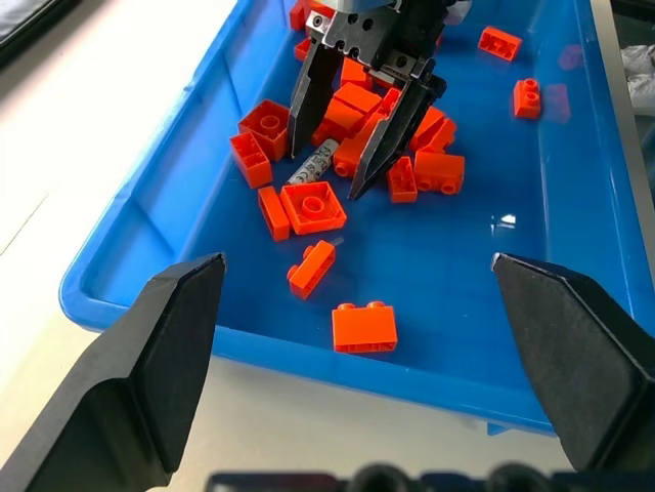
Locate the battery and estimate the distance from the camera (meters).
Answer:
(312, 164), 0.235 meters

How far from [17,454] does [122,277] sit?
0.123 metres

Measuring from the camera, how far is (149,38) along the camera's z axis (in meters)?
0.313

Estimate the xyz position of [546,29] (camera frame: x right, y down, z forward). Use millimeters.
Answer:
(158, -161, 287)

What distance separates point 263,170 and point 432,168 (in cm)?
9.6

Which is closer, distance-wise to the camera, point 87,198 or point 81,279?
point 81,279

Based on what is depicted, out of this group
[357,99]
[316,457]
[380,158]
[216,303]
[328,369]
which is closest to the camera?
[216,303]

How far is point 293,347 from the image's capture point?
0.445ft

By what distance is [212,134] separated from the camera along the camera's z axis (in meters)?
0.227

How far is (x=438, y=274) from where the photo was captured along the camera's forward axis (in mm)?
209

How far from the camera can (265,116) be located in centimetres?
25.4

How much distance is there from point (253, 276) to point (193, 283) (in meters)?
0.132

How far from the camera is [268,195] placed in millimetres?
223

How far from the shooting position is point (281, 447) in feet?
0.560

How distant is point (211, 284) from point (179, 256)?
0.129m

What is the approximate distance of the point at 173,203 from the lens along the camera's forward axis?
7.73 inches

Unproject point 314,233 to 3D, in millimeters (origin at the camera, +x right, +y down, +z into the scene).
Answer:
(-7, -10, 222)

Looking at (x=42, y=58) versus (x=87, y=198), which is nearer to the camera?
(x=87, y=198)
